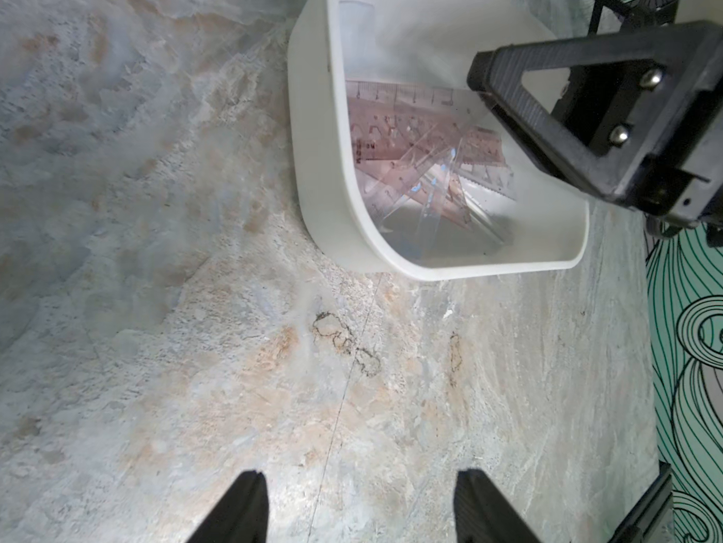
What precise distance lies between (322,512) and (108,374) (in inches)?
5.12

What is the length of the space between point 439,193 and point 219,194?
16.2 centimetres

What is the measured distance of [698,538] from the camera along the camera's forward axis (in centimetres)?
58.4

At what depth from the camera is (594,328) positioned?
444mm

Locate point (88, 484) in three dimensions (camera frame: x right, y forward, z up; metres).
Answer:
(-0.106, 0.130, -0.077)

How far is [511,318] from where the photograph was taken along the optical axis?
0.324 meters

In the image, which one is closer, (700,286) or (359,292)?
(359,292)

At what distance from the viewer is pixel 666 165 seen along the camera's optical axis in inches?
6.36

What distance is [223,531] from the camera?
2.71 inches

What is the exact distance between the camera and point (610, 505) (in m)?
0.439

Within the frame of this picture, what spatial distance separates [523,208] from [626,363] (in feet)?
1.184

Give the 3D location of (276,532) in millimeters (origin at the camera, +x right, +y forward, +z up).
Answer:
(-44, 172, -126)

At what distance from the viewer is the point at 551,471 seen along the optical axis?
351 mm

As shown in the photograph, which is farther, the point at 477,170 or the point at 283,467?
the point at 477,170

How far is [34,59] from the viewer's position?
0.134 m

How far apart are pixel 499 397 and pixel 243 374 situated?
0.760ft

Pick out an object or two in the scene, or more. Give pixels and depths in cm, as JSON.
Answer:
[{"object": "rulers", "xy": [409, 135], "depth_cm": 24.5}]
